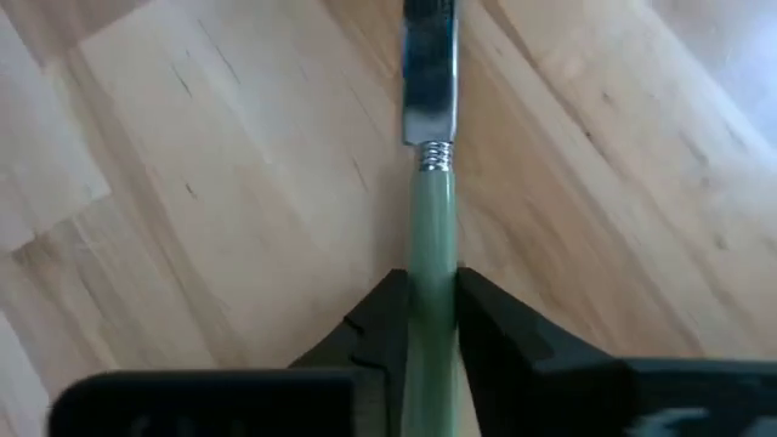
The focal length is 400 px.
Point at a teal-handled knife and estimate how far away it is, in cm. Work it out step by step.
Location: (430, 62)
Edge pixels: (412, 218), (455, 218)
Size in the image = 455 - 412 = 43 px
Physical size ≈ 1.2 cm
Depth = focal length * physical size / size in the image = 400 * 1.2 / 43 = 11.2 cm
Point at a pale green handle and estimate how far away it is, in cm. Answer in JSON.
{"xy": [430, 387], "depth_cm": 9.9}
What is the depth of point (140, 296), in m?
0.119
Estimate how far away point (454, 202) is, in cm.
11.1
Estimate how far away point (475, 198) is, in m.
0.123
